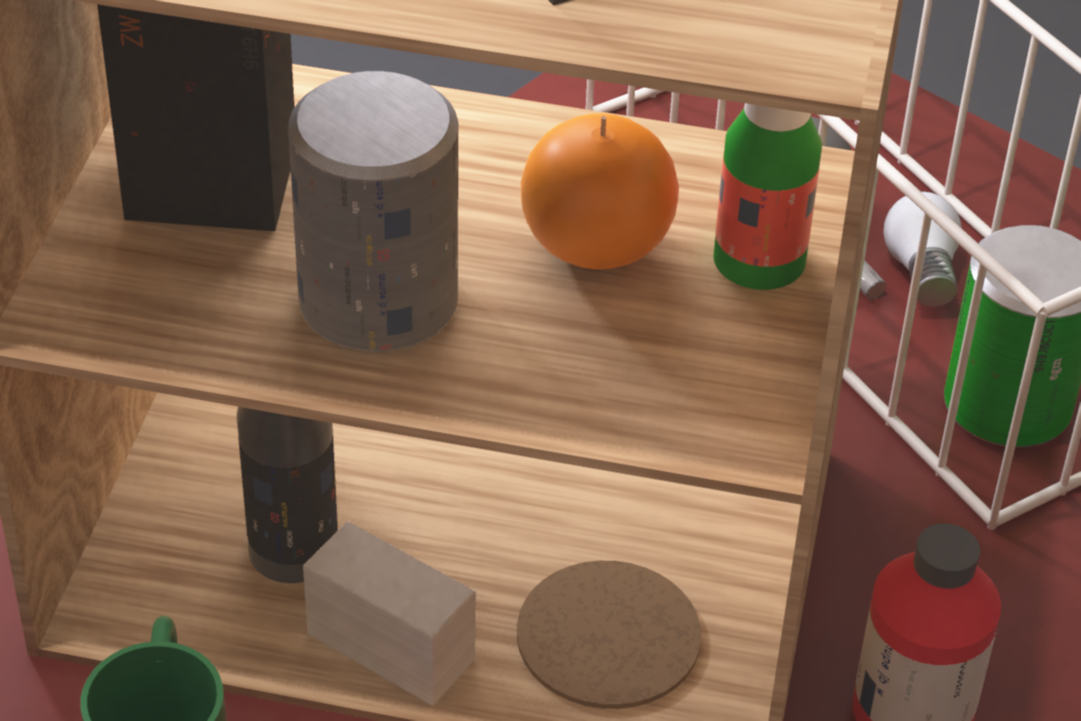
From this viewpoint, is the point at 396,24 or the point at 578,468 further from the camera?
the point at 578,468

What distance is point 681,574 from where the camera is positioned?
129.1 centimetres

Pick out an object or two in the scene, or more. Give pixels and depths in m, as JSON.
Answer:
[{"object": "can", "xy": [375, 209], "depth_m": 1.036}, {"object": "bottle", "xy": [286, 490], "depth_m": 1.228}]

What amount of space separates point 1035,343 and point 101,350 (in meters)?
0.470

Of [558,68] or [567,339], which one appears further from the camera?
[567,339]

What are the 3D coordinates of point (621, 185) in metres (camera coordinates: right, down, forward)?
(0.037, -0.080, 1.098)

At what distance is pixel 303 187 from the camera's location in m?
1.046

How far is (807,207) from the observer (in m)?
1.113

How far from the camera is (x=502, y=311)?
1.123 m

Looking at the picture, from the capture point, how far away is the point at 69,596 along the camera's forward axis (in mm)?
1269

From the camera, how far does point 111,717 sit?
1170 mm

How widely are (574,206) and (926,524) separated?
343 mm

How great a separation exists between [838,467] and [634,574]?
0.488ft

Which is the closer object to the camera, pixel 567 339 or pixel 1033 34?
pixel 567 339

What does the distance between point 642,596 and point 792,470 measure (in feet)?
0.783

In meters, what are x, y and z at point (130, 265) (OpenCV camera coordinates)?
(-0.193, -0.045, 1.138)

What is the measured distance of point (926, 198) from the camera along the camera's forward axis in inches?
50.00

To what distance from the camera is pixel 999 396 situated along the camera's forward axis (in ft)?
4.408
